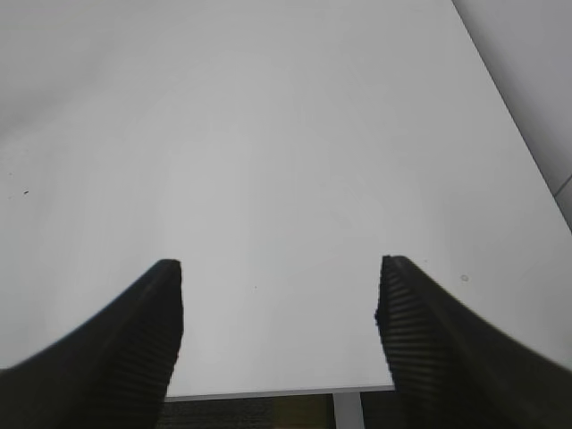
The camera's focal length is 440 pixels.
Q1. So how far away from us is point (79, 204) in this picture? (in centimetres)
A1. 41.6

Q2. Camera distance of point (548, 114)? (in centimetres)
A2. 50.7

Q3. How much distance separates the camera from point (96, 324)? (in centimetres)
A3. 8.4

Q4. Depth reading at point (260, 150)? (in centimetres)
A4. 47.2

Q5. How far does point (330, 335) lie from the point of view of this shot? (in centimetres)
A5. 35.7

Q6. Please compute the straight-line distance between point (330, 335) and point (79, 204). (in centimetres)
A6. 26.0

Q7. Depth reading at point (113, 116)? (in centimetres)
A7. 48.7

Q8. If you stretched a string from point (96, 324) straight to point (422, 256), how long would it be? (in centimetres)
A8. 36.0

